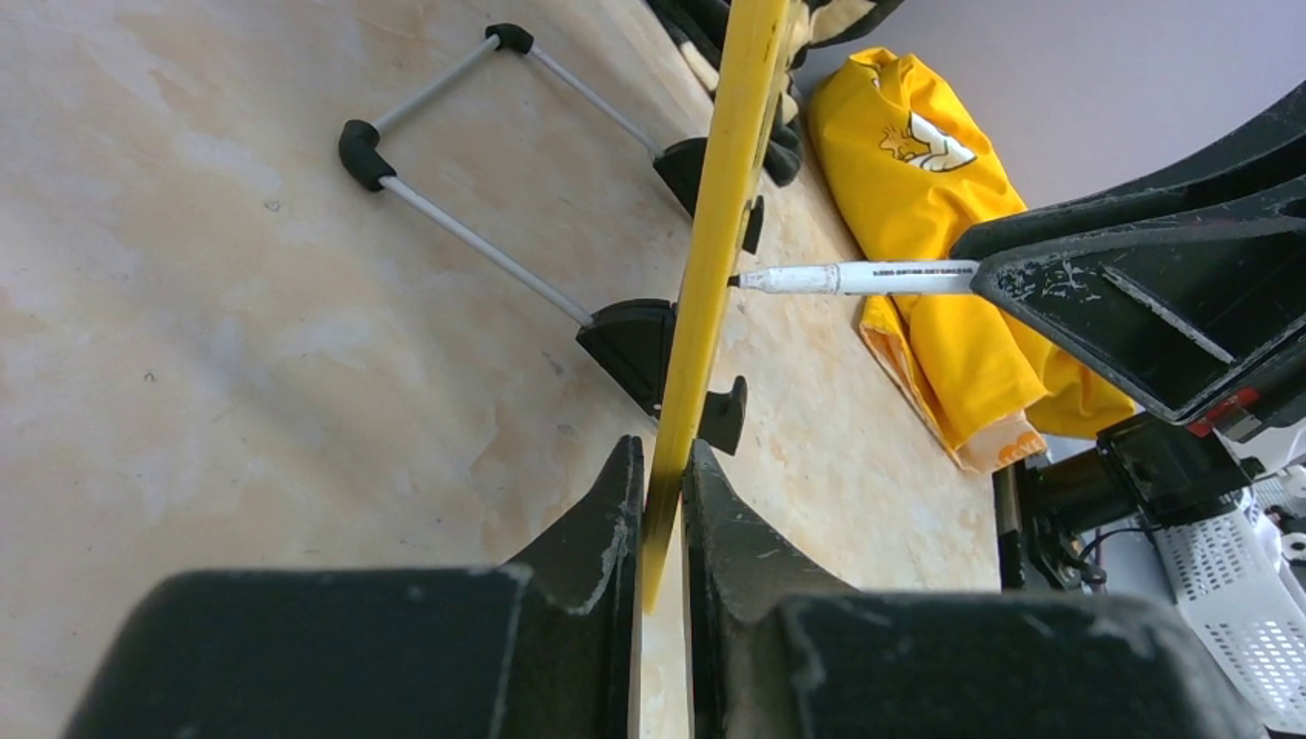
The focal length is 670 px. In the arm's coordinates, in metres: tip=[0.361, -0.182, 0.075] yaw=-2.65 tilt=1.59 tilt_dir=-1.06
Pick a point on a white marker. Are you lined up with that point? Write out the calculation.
White marker: at (855, 277)
Going straight down, the gripper lands at: (512, 557)
Gap right in the image ~ 0.046 m
Gap up in the image ~ 0.066 m
Image right, in the arm's axes = (cos(yaw), sin(yaw)) = (cos(-2.65), sin(-2.65)) = (-0.882, -0.472)
Image up, in the arm's axes = (-sin(yaw), cos(yaw)) = (0.472, -0.882)
Move = gap right * image right + gap up * image up = 0.046 * (-0.882, -0.472) + 0.066 * (0.472, -0.882) = (-0.009, -0.080) m
Goal = tip + move = (0.361, -0.182) + (-0.009, -0.080) = (0.352, -0.262) m
Distance to move = sqrt((-0.009)**2 + (-0.080)**2) = 0.081 m
Lined up (within 0.02 m)? 0.081 >= 0.02, so no
